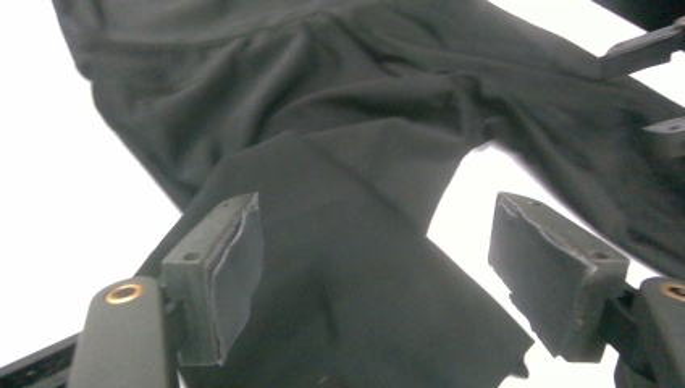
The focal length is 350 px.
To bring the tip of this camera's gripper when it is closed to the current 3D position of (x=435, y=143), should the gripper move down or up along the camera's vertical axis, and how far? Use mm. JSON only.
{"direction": "up", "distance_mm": 39}

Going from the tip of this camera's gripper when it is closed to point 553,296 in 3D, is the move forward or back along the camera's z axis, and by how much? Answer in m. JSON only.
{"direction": "back", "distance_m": 0.042}

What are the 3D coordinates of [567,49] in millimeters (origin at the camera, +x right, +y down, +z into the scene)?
(205, -132, 317)

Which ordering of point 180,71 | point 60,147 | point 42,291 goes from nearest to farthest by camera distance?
point 42,291
point 60,147
point 180,71

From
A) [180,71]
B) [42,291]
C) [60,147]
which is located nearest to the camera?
[42,291]

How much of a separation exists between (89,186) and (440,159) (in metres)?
0.189

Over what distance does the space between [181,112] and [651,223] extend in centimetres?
30.1

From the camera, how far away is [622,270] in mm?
64

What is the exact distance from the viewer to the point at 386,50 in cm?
26.5

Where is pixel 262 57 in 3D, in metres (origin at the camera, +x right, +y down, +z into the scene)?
(-0.052, -0.089, 0.227)

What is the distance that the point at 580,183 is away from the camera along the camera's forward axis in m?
0.231

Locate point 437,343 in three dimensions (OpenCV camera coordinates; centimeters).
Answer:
(4.3, 6.7, 15.8)

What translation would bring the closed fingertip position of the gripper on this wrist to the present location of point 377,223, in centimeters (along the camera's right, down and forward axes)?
(0.8, 0.8, 6.7)

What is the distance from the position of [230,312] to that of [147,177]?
12.9 centimetres

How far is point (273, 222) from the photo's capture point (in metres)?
0.171

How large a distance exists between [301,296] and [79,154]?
0.133 m

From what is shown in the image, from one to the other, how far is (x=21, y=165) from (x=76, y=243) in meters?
0.053

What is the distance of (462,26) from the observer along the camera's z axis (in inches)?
12.41

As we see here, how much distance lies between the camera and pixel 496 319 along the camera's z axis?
16.9cm

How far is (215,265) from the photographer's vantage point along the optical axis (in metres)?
0.071

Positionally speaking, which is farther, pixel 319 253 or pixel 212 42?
pixel 212 42

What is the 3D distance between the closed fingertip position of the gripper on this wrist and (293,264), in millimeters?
65

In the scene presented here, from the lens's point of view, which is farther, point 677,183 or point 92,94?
point 677,183

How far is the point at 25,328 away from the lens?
0.431 ft

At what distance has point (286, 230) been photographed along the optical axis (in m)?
0.171

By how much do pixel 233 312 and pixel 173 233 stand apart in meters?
0.098

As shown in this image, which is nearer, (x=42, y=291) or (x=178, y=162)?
(x=42, y=291)
